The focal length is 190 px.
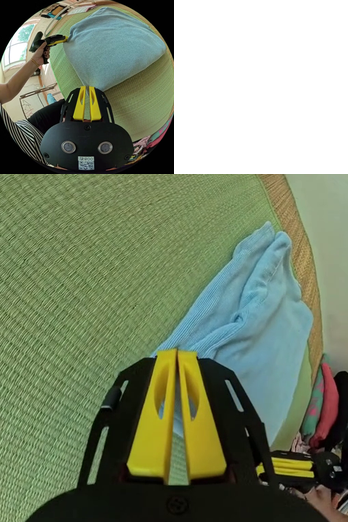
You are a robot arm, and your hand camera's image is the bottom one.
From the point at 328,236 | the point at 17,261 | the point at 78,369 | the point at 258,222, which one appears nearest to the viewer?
the point at 17,261

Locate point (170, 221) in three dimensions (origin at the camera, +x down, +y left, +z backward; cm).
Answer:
(-16.6, 0.6, -22.4)

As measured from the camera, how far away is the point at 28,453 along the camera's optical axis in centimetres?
13.8

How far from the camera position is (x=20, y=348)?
0.445ft

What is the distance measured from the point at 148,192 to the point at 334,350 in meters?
1.271

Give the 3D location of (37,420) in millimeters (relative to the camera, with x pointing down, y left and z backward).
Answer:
(66, 129, -147)

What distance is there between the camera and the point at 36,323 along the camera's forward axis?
14.4 centimetres

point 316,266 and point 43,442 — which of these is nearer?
point 43,442

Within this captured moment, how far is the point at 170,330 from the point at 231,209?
26.8cm

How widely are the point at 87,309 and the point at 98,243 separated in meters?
0.068

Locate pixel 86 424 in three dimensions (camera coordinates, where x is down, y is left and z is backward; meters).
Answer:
(0.079, 0.093, -0.181)

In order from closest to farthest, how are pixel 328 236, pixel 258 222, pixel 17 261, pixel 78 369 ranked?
pixel 17 261 < pixel 78 369 < pixel 258 222 < pixel 328 236

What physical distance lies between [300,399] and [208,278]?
768 mm

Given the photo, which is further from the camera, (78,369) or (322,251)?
(322,251)

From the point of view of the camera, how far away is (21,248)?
12.4 cm

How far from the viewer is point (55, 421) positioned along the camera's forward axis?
0.522 ft

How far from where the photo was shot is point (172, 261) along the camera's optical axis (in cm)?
23.5

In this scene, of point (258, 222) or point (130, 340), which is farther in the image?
point (258, 222)

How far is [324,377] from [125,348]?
118.6 cm

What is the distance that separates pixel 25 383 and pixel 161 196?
0.265 metres

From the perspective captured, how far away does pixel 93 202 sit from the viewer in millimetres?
158

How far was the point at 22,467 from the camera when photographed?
0.434ft

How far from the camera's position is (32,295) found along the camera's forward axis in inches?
5.48
